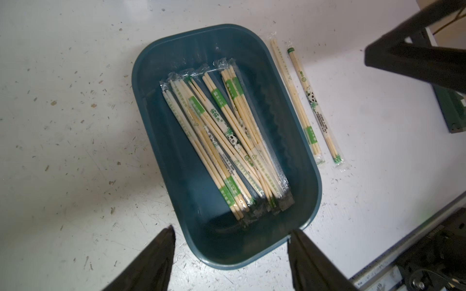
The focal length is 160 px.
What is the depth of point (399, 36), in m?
0.127
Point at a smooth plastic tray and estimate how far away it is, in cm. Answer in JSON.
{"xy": [225, 246], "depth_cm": 19.4}
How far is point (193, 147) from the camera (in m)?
0.231
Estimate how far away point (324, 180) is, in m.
0.267
